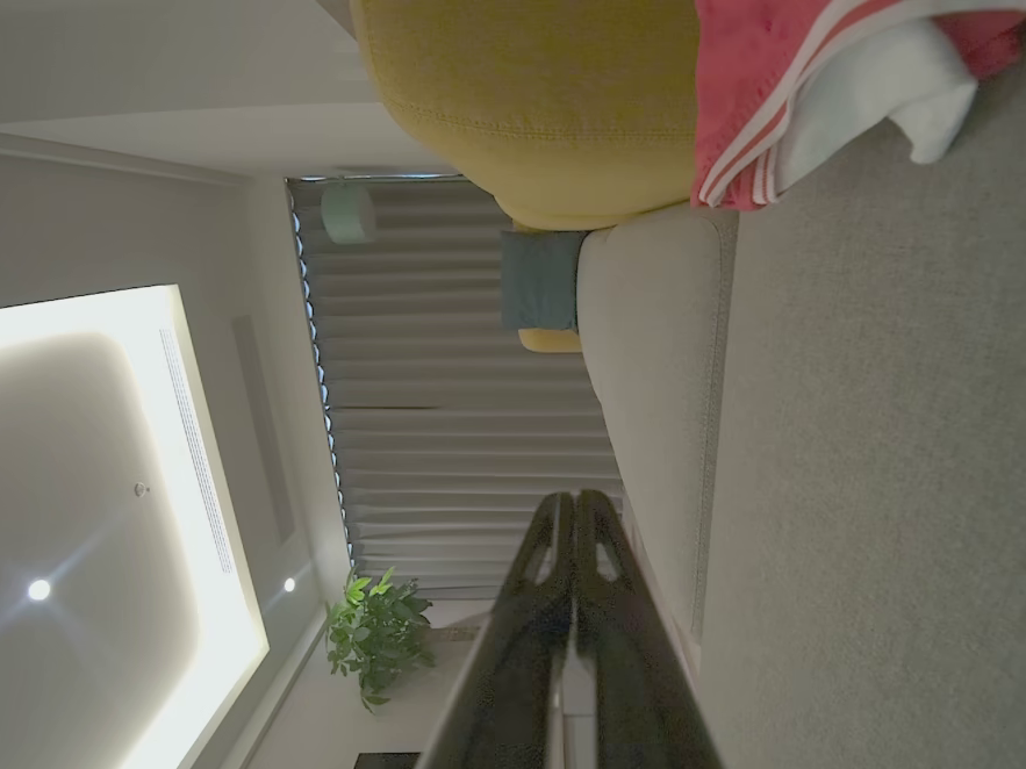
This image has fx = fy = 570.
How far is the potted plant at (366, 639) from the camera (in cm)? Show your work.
Actual size ≈ 73.9 cm
Edges: (331, 668), (419, 597)
Size in pixels = sqrt((419 - 331)^2 + (668 - 597)^2) = 113 px
Depth = focal length * actual size / size in pixels = 570 * 73.9 / 113 = 372.8 cm
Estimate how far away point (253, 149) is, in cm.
237.5
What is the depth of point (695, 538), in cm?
68.3
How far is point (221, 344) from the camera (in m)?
3.276
